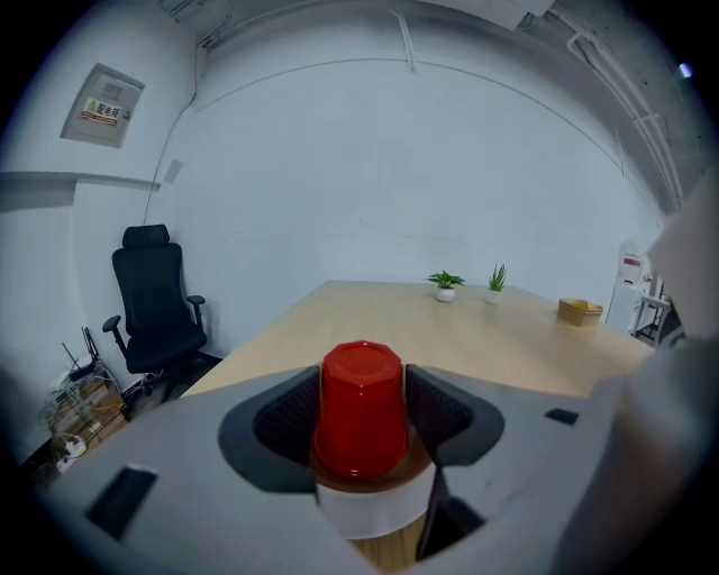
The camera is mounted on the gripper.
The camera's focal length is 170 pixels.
<question>More than 0.2 m between the camera and the red upturned plastic cup near (362, 404)? Reply YES or NO.</question>
<answer>NO</answer>
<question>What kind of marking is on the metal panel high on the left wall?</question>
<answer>A label with Chinese characters</answer>
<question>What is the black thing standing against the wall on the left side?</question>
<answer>It is a black office chair with a headrest and armrests.</answer>
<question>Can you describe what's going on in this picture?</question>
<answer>A gripper is around a red upturned cup above a light wooden table, in a white-walled room with potted plants, a basket and an office chair.</answer>
